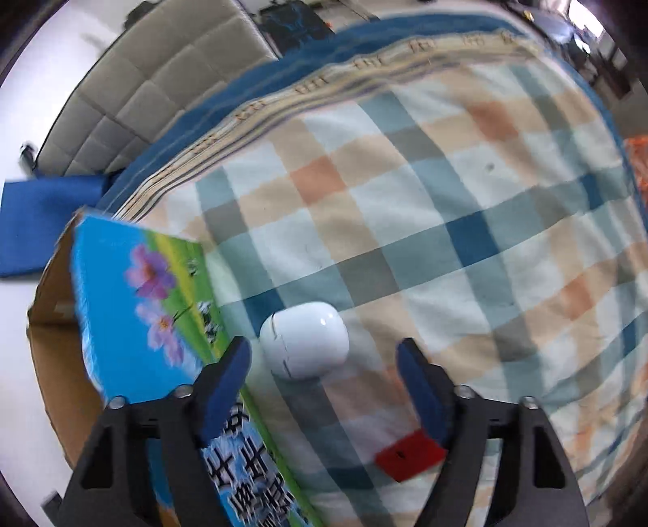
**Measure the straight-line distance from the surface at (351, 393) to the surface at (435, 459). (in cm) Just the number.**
8.7

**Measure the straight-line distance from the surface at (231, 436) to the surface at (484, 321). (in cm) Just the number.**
17.6

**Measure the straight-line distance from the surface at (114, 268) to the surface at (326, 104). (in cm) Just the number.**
17.9

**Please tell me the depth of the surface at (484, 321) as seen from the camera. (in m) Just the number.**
0.134

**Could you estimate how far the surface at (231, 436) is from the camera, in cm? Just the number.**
12.4

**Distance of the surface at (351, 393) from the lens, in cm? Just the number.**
15.4

